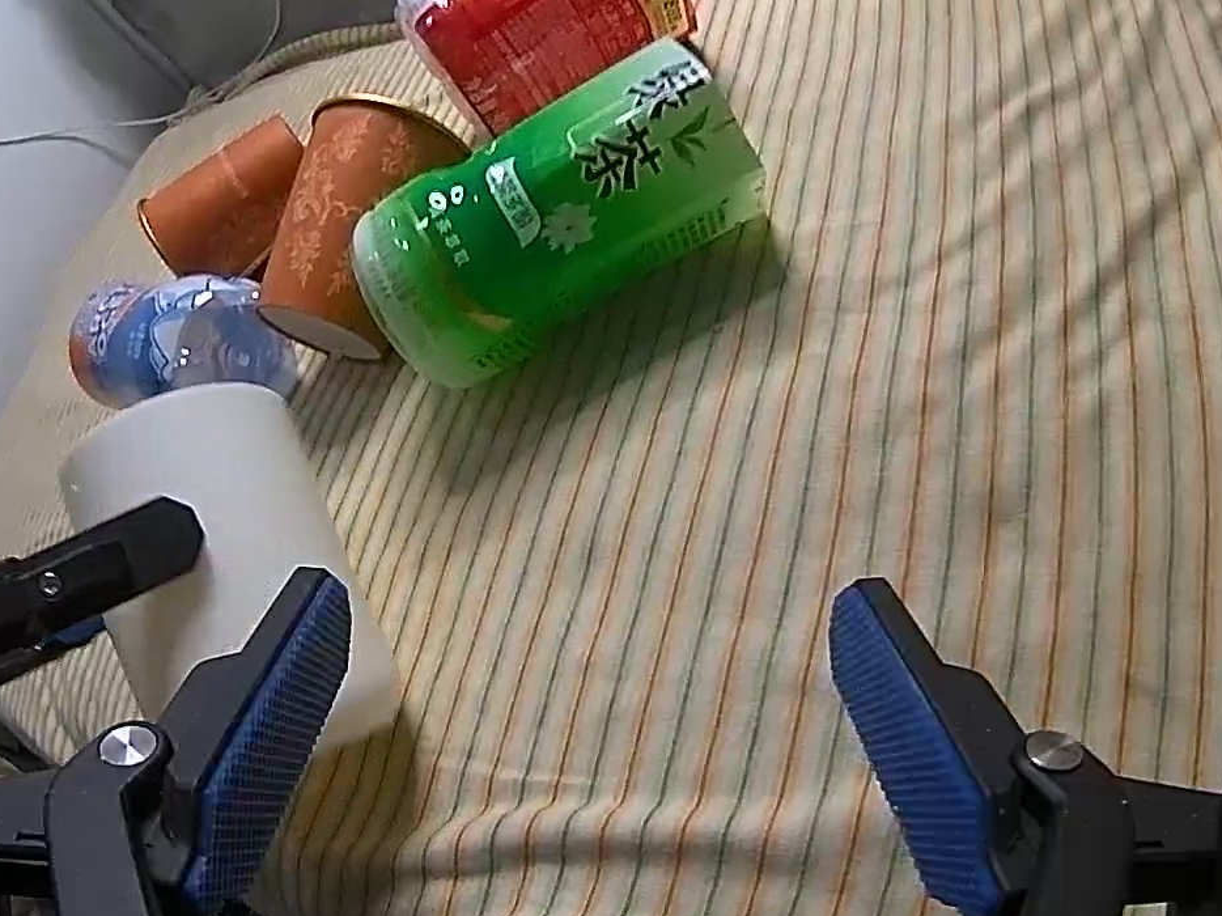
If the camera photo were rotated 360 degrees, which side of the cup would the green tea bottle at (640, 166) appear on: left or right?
right
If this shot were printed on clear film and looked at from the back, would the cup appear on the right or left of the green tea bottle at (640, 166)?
right
